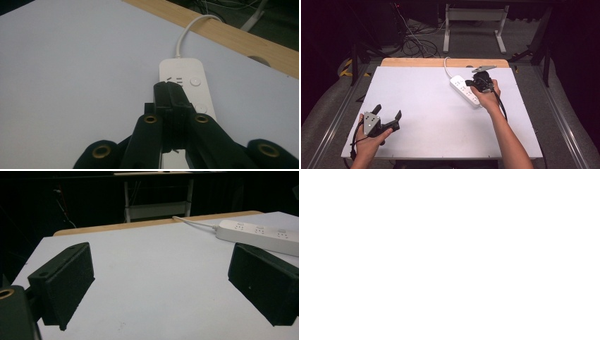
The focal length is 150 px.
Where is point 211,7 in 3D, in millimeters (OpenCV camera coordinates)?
(644, -788, 1570)

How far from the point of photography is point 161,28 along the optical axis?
33.5cm

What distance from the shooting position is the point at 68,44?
320 mm

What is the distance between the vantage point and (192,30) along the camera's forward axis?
35.0 cm

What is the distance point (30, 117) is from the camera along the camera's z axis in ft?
0.753

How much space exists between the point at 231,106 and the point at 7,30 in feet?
1.629

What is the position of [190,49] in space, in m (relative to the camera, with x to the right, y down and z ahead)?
(0.079, -0.069, 0.296)

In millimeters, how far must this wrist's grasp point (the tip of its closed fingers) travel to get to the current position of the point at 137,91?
139

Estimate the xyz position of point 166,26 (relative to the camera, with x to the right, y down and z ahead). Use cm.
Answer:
(3.7, -12.6, 33.7)

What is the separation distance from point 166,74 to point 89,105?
127 mm

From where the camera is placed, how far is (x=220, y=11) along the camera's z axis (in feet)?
5.042

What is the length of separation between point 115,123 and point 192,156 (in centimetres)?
16.9

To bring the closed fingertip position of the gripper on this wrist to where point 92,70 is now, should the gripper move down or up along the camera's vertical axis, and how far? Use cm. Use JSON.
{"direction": "up", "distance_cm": 3.2}

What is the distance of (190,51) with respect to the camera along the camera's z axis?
0.292 metres

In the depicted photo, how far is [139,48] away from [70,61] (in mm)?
133

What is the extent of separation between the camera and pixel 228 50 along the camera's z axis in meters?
0.289

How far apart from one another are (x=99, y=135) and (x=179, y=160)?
0.367ft

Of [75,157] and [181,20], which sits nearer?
[75,157]

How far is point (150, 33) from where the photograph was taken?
32.8 centimetres

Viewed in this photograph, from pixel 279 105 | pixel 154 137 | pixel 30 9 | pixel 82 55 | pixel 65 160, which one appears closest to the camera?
pixel 154 137

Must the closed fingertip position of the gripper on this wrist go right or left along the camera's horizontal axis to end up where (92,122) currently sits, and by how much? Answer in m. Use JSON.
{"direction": "left", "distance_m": 0.091}

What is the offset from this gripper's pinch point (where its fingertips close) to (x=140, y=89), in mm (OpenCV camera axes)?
(-24, 2, 137)

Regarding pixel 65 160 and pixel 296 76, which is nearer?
pixel 65 160

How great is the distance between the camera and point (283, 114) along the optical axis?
0.715 feet

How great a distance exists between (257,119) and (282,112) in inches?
1.67

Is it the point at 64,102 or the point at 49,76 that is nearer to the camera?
the point at 64,102

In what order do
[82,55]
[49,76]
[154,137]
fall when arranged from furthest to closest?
[82,55] > [49,76] > [154,137]
